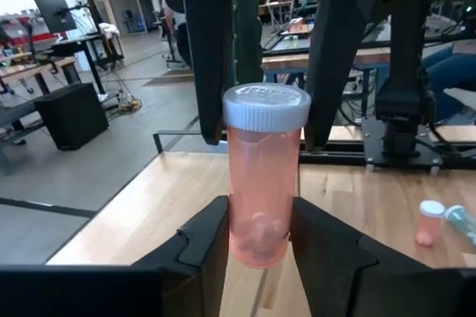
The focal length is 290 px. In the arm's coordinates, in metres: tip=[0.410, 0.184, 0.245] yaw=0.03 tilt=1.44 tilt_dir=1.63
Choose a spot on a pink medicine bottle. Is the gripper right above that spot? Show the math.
Pink medicine bottle: pixel (262, 158)
Going straight down, the gripper lands at: (264, 210)
Offset right in the picture ≈ 0.002 m
Offset up in the picture ≈ -0.011 m (measured parallel to the ground, though from here the point appears above the landing spot)
Picture right, in the arm's axes = (cos(yaw), sin(yaw)) = (cos(0.03), sin(0.03)) = (1.000, 0.030)
Picture up, in the arm's axes = (-sin(yaw), cos(yaw)) = (-0.030, 1.000)
Move = offset right × picture right + offset up × picture up = 0.002 × (1.000, 0.030) + (-0.011) × (-0.030, 1.000) = (0.002, -0.011) m
Target = tip + move = (0.410, 0.184) + (0.002, -0.011) = (0.412, 0.173) m
Distance to move = √(0.002² + (-0.011)²) = 0.011 m
Lined up (within 0.02 m)? 0.011 < 0.02, so yes
